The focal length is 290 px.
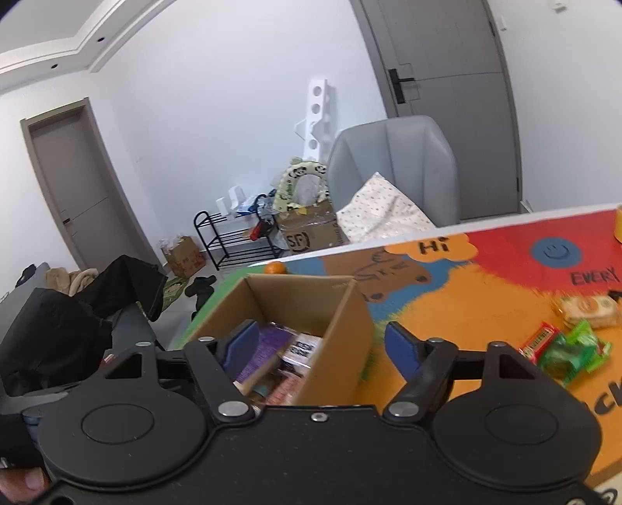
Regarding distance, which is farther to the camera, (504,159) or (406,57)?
(504,159)

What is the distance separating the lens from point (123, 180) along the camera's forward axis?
2301mm

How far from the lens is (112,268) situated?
4.088 ft

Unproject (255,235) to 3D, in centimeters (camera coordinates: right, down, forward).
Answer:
(-46.7, -14.9, 212.1)

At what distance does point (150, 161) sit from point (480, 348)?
2730 mm

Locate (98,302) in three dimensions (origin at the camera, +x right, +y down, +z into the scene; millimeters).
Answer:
(-1154, 245, 1186)

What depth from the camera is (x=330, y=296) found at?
320 mm

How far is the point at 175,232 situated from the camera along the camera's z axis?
8.420 feet

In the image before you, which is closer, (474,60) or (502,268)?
(502,268)

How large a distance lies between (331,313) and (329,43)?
182.0cm

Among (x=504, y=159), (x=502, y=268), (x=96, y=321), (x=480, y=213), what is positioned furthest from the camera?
(x=480, y=213)

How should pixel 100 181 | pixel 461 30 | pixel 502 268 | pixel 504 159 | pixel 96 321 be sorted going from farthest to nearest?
pixel 100 181, pixel 504 159, pixel 461 30, pixel 96 321, pixel 502 268

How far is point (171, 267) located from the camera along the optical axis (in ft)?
8.207

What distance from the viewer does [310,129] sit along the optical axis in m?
1.706

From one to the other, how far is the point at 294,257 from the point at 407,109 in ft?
4.915

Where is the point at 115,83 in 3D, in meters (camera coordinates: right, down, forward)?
(-1.863, -1.579, 1.812)

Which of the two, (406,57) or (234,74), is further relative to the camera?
(234,74)

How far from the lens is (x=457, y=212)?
0.902 meters

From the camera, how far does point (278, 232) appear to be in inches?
87.29

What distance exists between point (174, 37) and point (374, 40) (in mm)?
1513

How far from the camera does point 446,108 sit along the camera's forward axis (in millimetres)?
1544

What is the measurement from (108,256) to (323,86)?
7.644 feet

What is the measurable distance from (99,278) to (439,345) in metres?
1.667
